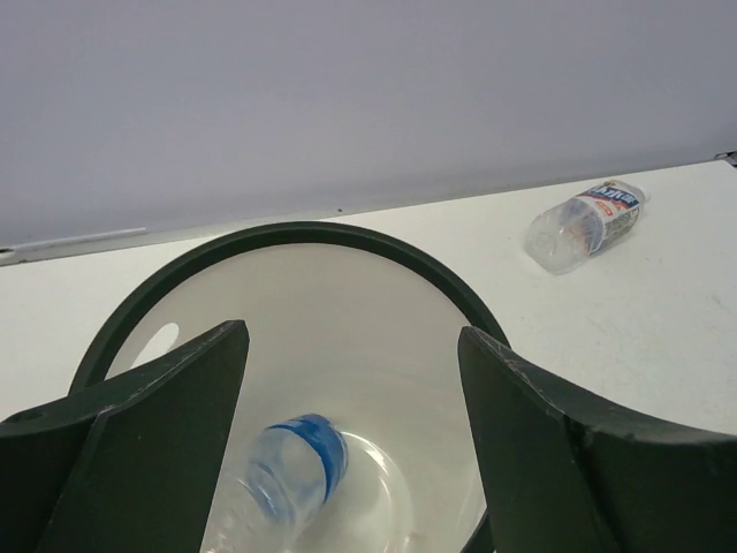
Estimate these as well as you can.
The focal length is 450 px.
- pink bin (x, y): No pink bin visible
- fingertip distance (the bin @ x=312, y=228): 115 mm
